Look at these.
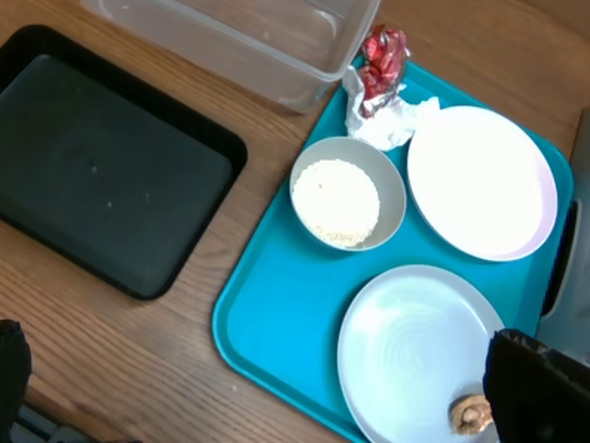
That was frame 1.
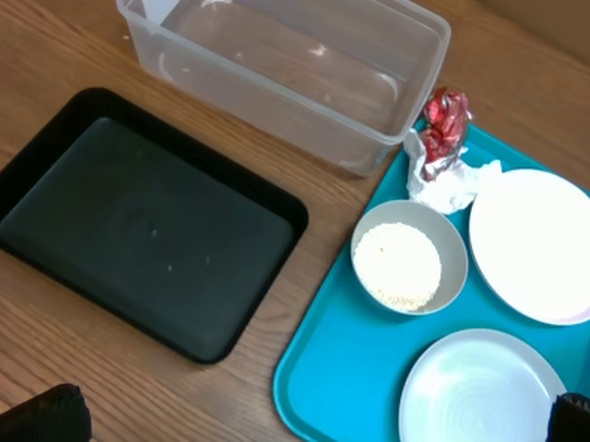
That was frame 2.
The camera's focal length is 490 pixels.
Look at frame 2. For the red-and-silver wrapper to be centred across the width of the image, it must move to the left.
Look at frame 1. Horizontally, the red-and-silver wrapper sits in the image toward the right.
